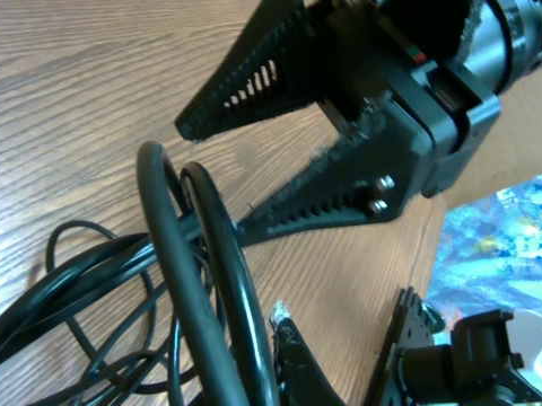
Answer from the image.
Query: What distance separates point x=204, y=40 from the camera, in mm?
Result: I'd say 495 millimeters.
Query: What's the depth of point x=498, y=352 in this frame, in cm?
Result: That's 34.5 centimeters.
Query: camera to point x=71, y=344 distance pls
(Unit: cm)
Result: Maybe 25.5 centimeters.
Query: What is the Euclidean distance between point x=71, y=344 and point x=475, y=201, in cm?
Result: About 89.0 centimeters.
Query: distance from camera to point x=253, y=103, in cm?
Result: Maybe 18.5 centimeters.
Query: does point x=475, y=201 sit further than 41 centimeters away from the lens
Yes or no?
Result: yes
